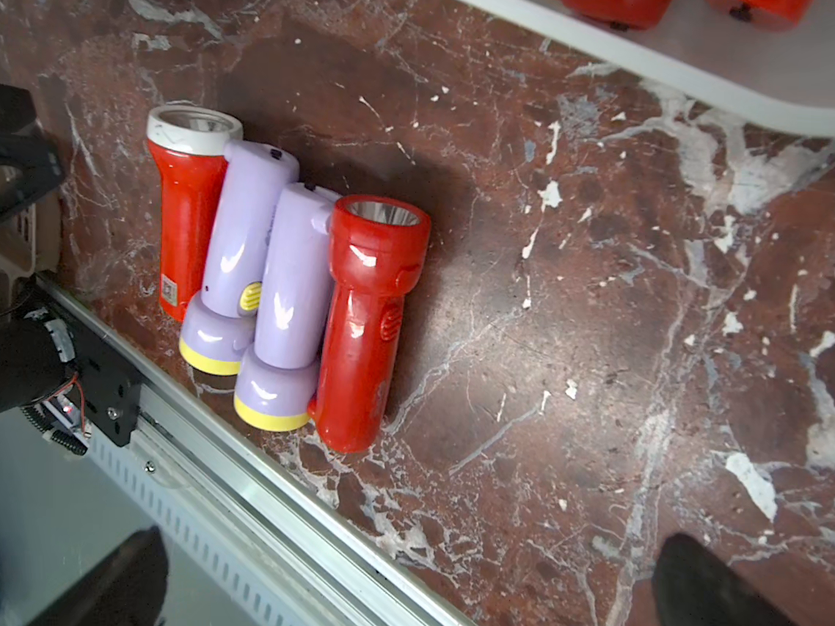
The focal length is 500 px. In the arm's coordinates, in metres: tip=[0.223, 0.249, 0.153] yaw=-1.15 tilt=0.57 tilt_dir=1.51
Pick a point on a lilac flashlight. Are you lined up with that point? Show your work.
Lilac flashlight: pixel (219, 321)
Going straight down, the gripper lands at: (569, 329)
Gap right in the picture ≈ -0.178 m
Gap up in the picture ≈ -0.014 m
Picture right, in the arm's axes = (cos(yaw), sin(yaw)) = (cos(-1.15), sin(-1.15)) = (0.408, -0.913)
Picture up, in the arm's axes = (-sin(yaw), cos(yaw)) = (0.913, 0.408)
Move = gap right * picture right + gap up * picture up = -0.178 * (0.408, -0.913) + (-0.014) * (0.913, 0.408) = (-0.085, 0.157) m
Goal = tip + move = (0.223, 0.249) + (-0.085, 0.157) = (0.138, 0.406) m
Distance to move = sqrt((-0.085)^2 + 0.157^2) = 0.179 m
Lined up (within 0.02 m)? 0.179 >= 0.02, so no
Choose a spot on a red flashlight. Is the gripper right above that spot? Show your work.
Red flashlight: pixel (380, 229)
Going straight down, the gripper lands at: (569, 329)
Gap right in the picture ≈ -0.070 m
Gap up in the picture ≈ 0.041 m
Picture right, in the arm's axes = (cos(yaw), sin(yaw)) = (cos(-1.15), sin(-1.15)) = (0.408, -0.913)
Picture up, in the arm's axes = (-sin(yaw), cos(yaw)) = (0.913, 0.408)
Move = gap right * picture right + gap up * picture up = -0.070 * (0.408, -0.913) + 0.041 * (0.913, 0.408) = (0.009, 0.081) m
Goal = tip + move = (0.223, 0.249) + (0.009, 0.081) = (0.232, 0.330) m
Distance to move = sqrt(0.009^2 + 0.081^2) = 0.081 m
Lined up (within 0.02 m)? 0.081 >= 0.02, so no
